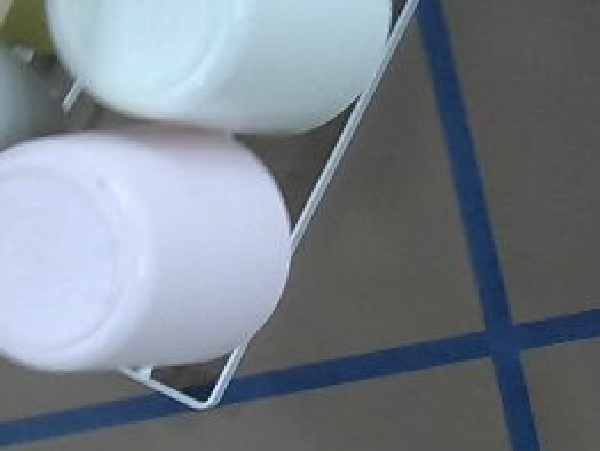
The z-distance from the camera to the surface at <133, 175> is 25.6 centimetres.
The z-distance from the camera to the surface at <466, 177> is 40.9 centimetres.
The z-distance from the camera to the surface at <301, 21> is 27.9 centimetres.
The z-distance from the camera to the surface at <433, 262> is 40.5 centimetres.
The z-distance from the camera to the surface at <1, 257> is 25.7 centimetres.
